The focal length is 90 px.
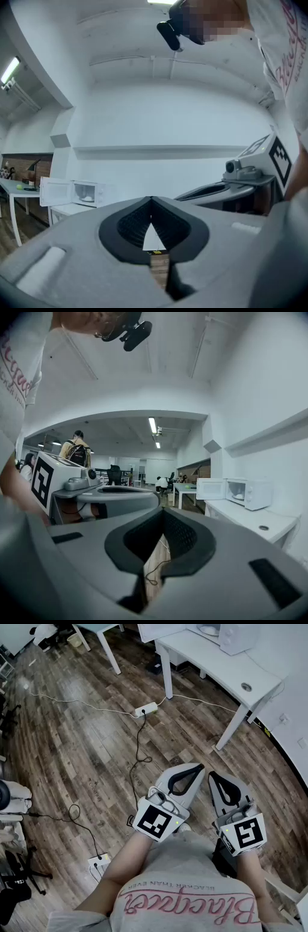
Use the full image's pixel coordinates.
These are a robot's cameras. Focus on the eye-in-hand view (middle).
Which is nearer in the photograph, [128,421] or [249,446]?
[249,446]

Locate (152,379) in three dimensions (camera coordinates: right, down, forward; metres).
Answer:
(-0.092, -1.897, 1.546)

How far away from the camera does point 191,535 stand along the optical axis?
59mm

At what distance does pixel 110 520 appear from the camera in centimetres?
7.0

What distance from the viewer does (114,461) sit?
5408mm

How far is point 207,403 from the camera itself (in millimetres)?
1362

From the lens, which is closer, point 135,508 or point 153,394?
point 135,508

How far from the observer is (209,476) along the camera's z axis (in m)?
1.949

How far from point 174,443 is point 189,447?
1916 mm

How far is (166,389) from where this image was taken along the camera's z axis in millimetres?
1474

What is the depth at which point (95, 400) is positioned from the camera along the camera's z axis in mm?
1665

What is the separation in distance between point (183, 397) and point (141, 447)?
417.4 centimetres

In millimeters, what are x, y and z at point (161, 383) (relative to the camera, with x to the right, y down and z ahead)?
(108, -1725, 1507)

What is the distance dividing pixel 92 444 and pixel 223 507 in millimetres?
6945

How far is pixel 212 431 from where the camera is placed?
1232mm

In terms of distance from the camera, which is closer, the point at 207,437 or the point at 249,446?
the point at 249,446

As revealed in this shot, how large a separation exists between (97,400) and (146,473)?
14.059ft
